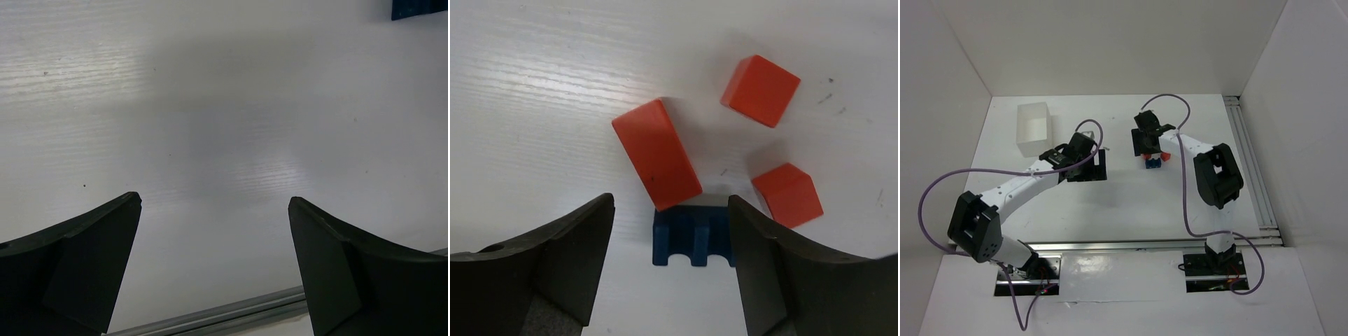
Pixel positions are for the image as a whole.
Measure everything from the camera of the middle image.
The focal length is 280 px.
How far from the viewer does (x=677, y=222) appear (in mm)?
177

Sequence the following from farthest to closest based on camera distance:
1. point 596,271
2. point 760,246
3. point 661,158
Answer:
1. point 661,158
2. point 596,271
3. point 760,246

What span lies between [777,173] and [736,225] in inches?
2.81

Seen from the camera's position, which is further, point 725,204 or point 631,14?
point 725,204

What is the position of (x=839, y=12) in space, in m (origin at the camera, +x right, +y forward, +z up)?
(0.095, 0.162, 0.092)

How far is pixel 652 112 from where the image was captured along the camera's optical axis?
14.7 cm

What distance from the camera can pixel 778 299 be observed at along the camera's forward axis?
0.07 metres

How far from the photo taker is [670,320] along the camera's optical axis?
222 millimetres

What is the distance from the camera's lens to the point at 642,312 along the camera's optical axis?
0.22 meters

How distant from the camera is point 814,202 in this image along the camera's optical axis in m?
0.17

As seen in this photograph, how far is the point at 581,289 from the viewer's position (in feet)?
0.34

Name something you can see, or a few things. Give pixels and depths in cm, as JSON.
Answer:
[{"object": "red-orange cube", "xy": [760, 89], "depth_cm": 14.5}, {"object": "long red-orange block", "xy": [656, 154], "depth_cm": 15.3}, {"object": "notched blue block", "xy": [695, 238], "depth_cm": 16.8}, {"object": "smaller red-orange block", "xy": [788, 194], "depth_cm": 16.3}]

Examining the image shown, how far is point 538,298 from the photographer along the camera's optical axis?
0.07m

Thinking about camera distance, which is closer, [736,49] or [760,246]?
[760,246]

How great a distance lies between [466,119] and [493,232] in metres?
0.08

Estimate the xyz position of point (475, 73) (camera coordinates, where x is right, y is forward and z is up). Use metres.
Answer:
(-0.125, 0.166, 0.057)

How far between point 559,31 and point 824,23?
0.518ft

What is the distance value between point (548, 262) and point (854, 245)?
216mm
